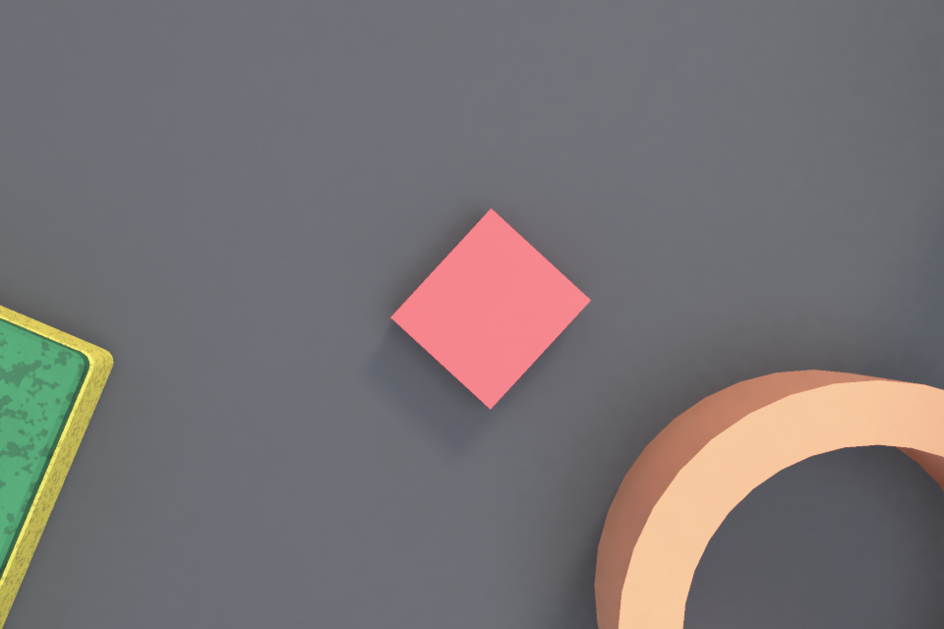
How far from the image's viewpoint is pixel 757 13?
0.986 ft

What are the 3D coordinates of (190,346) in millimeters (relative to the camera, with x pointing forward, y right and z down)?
(301, -66, 7)

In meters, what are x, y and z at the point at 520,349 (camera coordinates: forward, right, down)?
(0.285, 0.011, 0.008)

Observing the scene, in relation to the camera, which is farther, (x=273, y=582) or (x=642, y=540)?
(x=273, y=582)

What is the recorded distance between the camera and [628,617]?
0.829 ft

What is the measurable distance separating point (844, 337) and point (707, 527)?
0.238ft

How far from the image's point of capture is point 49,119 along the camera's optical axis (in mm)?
301

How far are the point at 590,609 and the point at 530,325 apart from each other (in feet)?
0.228

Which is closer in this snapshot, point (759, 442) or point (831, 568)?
point (759, 442)

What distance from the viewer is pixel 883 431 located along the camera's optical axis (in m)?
0.253

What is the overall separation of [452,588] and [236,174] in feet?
0.357

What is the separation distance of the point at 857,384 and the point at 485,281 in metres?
0.082

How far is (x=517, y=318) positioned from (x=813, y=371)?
7.0cm

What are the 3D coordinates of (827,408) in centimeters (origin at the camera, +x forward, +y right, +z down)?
(25.3, 6.9, 1.8)

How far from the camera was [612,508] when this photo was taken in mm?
297

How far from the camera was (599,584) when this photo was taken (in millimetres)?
291

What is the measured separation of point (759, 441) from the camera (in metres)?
0.253

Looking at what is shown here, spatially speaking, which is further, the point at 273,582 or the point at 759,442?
the point at 273,582

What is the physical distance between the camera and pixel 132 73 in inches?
11.83

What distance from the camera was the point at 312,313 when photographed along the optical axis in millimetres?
301

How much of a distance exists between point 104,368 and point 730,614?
0.507 ft
